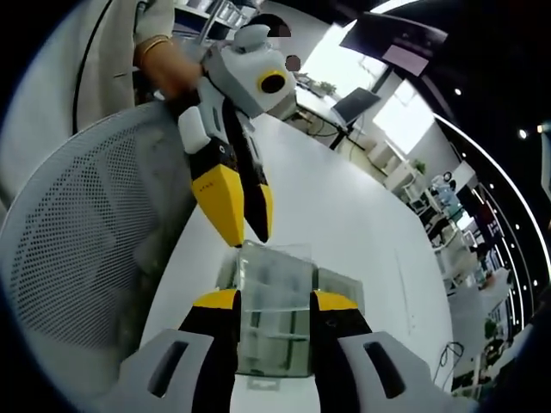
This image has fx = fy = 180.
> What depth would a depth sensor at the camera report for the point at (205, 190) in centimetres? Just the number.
9.5
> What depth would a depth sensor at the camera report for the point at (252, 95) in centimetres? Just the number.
14.1
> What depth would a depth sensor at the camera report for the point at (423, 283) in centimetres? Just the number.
47.9
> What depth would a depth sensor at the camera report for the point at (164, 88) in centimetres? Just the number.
12.3
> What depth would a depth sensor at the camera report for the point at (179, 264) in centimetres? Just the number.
20.5
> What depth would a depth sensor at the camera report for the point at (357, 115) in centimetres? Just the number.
68.0
